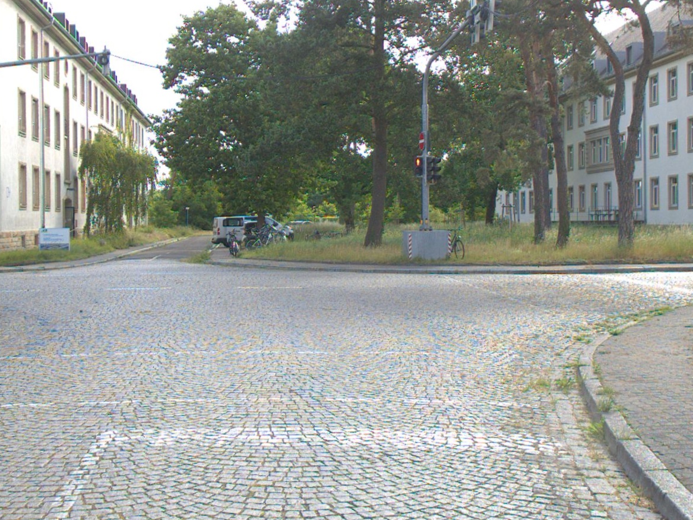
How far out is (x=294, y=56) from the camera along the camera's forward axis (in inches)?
1425

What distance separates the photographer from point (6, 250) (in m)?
43.4

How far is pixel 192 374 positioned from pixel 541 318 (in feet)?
24.2

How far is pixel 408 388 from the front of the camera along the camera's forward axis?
29.4 ft

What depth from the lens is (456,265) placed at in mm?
31147

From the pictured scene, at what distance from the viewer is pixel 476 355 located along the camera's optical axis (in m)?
11.2

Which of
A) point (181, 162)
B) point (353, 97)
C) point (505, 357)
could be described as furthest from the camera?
point (181, 162)

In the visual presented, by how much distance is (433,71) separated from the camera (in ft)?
116

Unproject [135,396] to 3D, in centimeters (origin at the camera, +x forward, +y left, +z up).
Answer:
(846, 187, -115)

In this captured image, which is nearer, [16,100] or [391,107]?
[391,107]

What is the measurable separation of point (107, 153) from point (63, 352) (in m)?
51.2

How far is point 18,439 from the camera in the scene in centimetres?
690

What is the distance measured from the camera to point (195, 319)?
1491 cm

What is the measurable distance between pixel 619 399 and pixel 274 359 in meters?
4.10

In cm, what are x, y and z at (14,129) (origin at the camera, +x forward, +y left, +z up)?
(4521, 1589, 595)

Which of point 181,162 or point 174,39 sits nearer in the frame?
point 181,162

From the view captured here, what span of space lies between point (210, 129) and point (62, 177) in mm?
13248

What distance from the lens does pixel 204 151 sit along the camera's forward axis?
51.1 m

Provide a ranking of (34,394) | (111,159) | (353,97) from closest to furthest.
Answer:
1. (34,394)
2. (353,97)
3. (111,159)

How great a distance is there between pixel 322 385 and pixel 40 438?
2888 millimetres

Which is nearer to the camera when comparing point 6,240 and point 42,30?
point 6,240

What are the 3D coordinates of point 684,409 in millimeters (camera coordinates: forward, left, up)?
(7579, -2625, -1103)

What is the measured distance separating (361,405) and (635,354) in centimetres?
421
